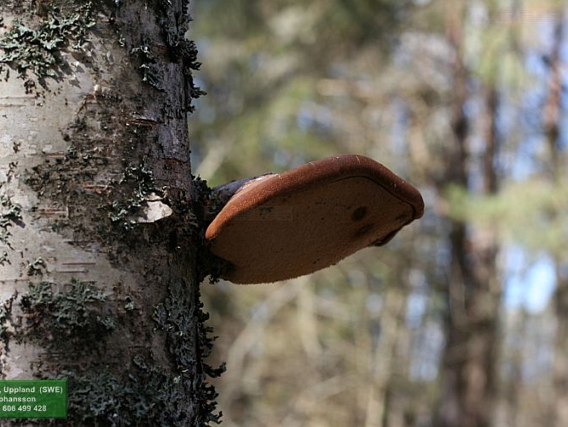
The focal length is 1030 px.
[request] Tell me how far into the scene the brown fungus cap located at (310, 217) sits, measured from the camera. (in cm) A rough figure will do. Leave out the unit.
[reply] 64
